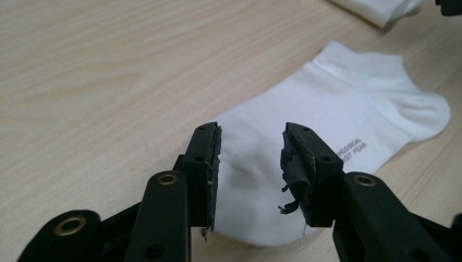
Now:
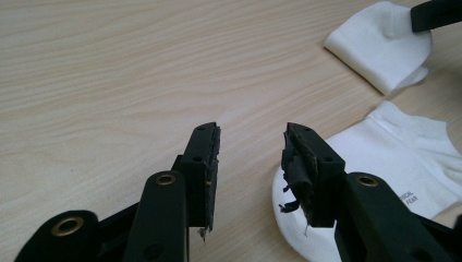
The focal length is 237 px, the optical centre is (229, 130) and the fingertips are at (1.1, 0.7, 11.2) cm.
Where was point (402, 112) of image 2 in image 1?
[351, 52]
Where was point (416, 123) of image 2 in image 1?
[367, 62]
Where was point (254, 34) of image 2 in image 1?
out of view
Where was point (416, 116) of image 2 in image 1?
[367, 53]
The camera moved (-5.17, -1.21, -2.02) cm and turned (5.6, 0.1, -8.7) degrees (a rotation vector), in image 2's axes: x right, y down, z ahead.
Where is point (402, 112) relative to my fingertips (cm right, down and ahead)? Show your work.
Match in image 1: (351, 52)
Lens distortion: small
Without the rotation = (351, 52) rotated by (-5.6, -0.1, 8.7) degrees = (356, 96)
Disparity in x = 356 − 402 = -46 px
Pixels from centre = 356 − 229 = 127 px
Depth = (focal length × move right − pixels from centre × move ahead) ÷ disparity = (237 × (-5.17) − 127 × (-2.02)) ÷ (-46) = (-1225.29 − (-256.54)) ÷ (-46) = -968.75 ÷ (-46) = 21.1 cm
Right of the camera ≈ 15.6 cm
Down from the camera ≈ -1.6 cm
From the fingertips = (right, down, depth) − fingertips = (15.6, -1.6, 21.1) − (1.1, 0.7, 11.2) = (14.5, -2.3, 9.9) cm
Would closing now pinch that exact spot? no
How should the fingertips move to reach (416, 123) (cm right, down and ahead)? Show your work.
Match in image 1: (367, 62)
Lens distortion: small
Without the rotation = (367, 62) rotated by (-5.6, -0.1, 8.7) degrees = (371, 107)
Disparity in x = 371 − 416 = -45 px
Pixels from centre = 371 − 229 = 142 px
Depth = (focal length × move right − pixels from centre × move ahead) ÷ disparity = (237 × (-5.17) − 142 × (-2.02)) ÷ (-45) = (-1225.29 − (-286.84)) ÷ (-45) = -938.45 ÷ (-45) = 20.9 cm
Right of the camera ≈ 16.7 cm
Down from the camera ≈ -0.6 cm
From the fingertips = (right, down, depth) − fingertips = (16.7, -0.6, 20.9) − (1.1, 0.7, 11.2) = (15.6, -1.3, 9.7) cm
Would closing now pinch that exact spot? no
